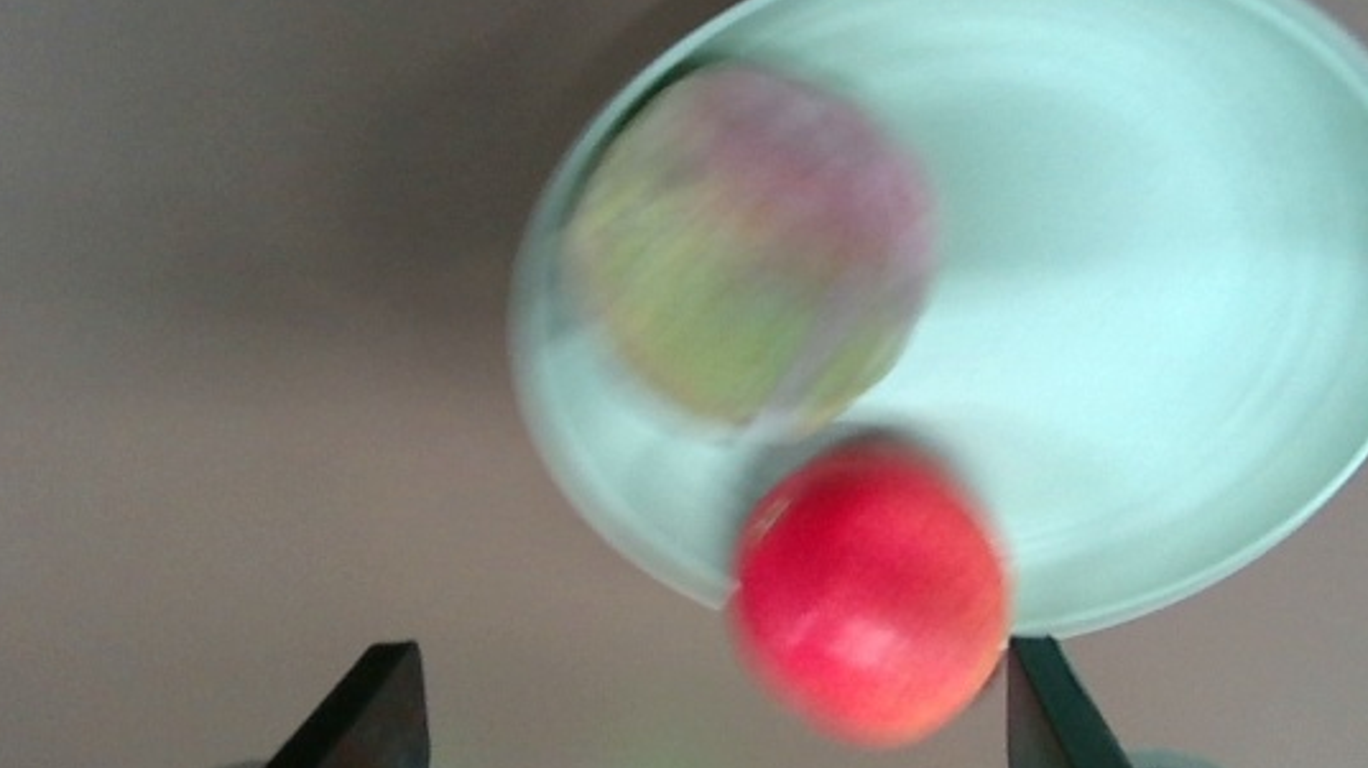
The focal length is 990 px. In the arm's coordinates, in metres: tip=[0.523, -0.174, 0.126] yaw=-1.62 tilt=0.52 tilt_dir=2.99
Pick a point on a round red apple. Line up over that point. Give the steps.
Round red apple: pixel (869, 600)
Where the gripper would land: (740, 445)
Offset right in the image: about 0.030 m
Offset up in the image: about -0.069 m
Image right, in the arm's axes = (cos(yaw), sin(yaw)) = (cos(-1.62), sin(-1.62)) = (-0.049, -0.999)
Image up, in the arm's axes = (-sin(yaw), cos(yaw)) = (0.999, -0.049)
Move = offset right * image right + offset up * image up = 0.030 * (-0.049, -0.999) + (-0.069) * (0.999, -0.049) = (-0.070, -0.027) m
Goal = tip + move = (0.523, -0.174) + (-0.070, -0.027) = (0.453, -0.201) m
Length of the move = sqrt((-0.070)^2 + (-0.027)^2) = 0.075 m
Lined up to begin with (within 0.02 m)? 0.075 >= 0.02, so no
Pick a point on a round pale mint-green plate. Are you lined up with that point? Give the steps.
Round pale mint-green plate: pixel (1175, 330)
Where the gripper would land: (740, 445)
Offset right in the image: about 0.111 m
Offset up in the image: about -0.020 m, after correcting for the viewing angle (in raw pixels, the point is above the landing spot)
Image right, in the arm's axes = (cos(yaw), sin(yaw)) = (cos(-1.62), sin(-1.62)) = (-0.049, -0.999)
Image up, in the arm's axes = (-sin(yaw), cos(yaw)) = (0.999, -0.049)
Move = offset right * image right + offset up * image up = 0.111 * (-0.049, -0.999) + (-0.020) * (0.999, -0.049) = (-0.025, -0.110) m
Goal = tip + move = (0.523, -0.174) + (-0.025, -0.110) = (0.498, -0.284) m
Length of the move = sqrt((-0.025)^2 + (-0.110)^2) = 0.113 m
Lined up (within 0.02 m)? 0.113 >= 0.02, so no
